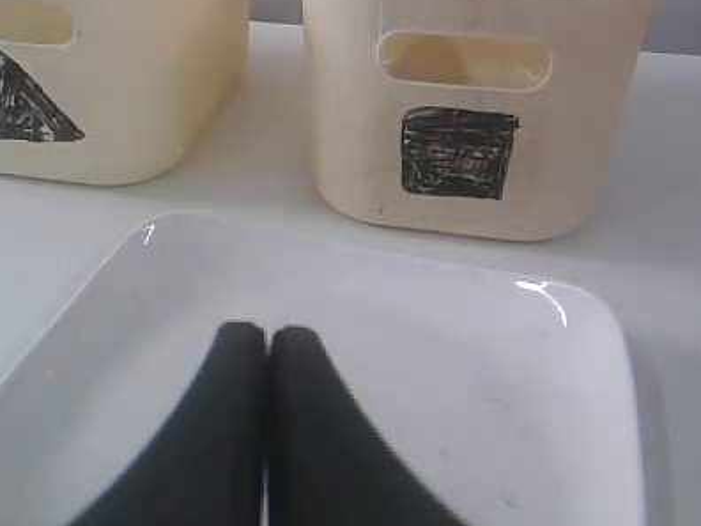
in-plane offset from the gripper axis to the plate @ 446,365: Right: 79 mm, down: 143 mm.
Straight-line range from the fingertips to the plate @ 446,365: 269 mm.
